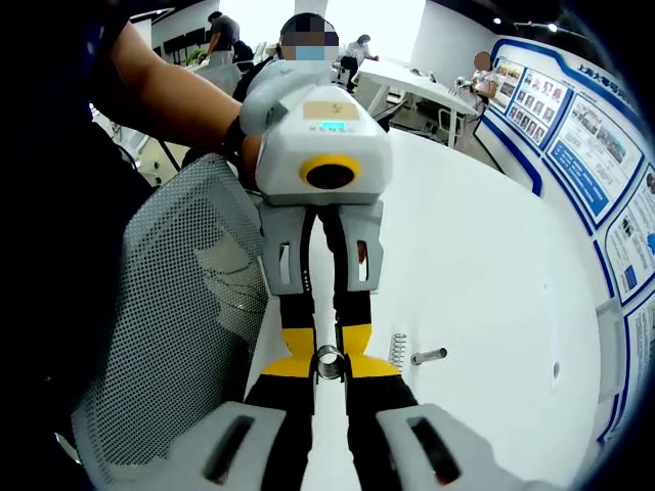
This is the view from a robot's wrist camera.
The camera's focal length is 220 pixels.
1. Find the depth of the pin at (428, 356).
19.7 cm
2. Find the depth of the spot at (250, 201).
23.2 cm
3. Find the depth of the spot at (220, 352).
20.0 cm
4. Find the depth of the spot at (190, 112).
15.5 cm
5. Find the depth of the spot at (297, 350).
12.6 cm
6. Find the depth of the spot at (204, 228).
18.7 cm
